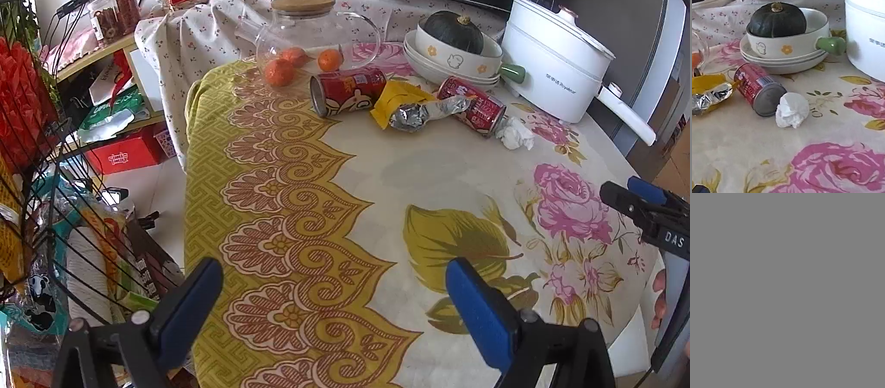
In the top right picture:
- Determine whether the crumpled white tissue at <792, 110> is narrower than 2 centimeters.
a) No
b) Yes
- a
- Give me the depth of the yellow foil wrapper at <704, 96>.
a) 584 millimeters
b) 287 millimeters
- b
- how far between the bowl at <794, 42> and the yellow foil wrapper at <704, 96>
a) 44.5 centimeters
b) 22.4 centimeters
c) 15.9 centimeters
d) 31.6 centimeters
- c
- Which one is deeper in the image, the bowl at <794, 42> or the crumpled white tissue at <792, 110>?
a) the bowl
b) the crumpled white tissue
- a
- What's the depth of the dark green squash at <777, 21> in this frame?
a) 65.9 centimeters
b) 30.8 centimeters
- b
